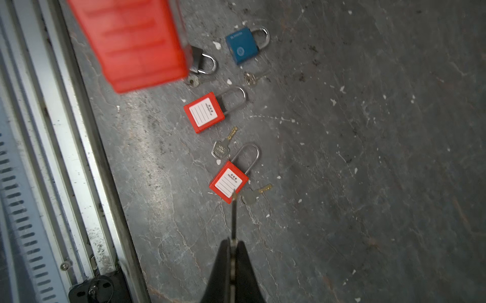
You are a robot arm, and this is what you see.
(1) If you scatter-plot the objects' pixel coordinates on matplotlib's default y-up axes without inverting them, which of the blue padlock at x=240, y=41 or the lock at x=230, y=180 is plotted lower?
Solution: the blue padlock
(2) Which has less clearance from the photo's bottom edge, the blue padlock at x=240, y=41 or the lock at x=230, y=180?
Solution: the lock
